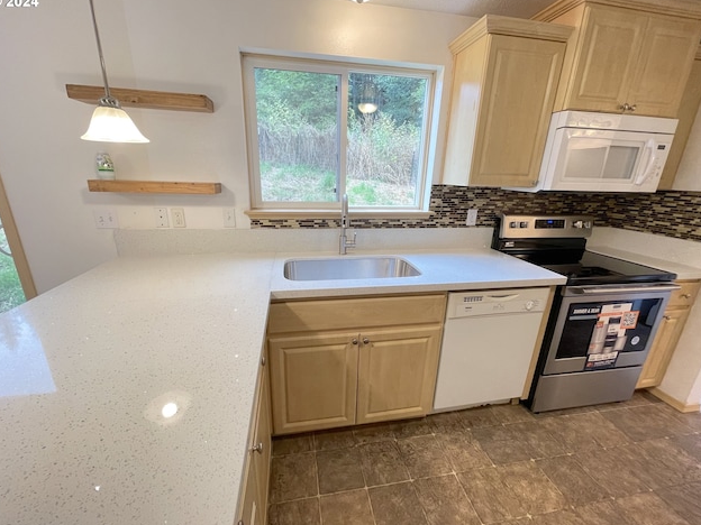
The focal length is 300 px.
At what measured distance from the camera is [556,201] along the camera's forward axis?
7.15ft

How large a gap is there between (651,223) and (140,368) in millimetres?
2899

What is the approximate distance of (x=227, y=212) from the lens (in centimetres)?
177

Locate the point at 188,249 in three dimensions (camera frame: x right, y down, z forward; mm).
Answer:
(-950, -76, 1761)

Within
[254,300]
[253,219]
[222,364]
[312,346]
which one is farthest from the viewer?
[253,219]

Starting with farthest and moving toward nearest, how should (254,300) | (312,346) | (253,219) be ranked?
(253,219), (312,346), (254,300)

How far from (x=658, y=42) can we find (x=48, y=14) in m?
2.92

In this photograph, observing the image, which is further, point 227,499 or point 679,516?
point 679,516

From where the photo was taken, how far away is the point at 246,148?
1.71m

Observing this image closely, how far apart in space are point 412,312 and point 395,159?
1.05 m

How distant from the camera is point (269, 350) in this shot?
4.56 ft

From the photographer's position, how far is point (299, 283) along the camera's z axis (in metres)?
1.40

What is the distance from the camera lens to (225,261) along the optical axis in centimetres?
167

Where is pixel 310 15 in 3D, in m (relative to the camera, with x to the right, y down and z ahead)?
(-0.21, -1.29, 1.57)

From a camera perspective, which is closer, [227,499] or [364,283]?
[227,499]

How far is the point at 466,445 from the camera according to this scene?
1.64 metres

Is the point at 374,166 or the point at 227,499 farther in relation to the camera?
the point at 374,166

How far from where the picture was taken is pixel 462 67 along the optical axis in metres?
1.70

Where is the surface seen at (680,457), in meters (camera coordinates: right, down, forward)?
(1.73, 1.02, 1.62)

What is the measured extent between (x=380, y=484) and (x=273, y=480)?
1.65ft

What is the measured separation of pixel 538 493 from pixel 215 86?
255 centimetres

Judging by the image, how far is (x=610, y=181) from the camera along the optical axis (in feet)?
5.60

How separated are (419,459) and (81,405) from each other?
1.48 metres
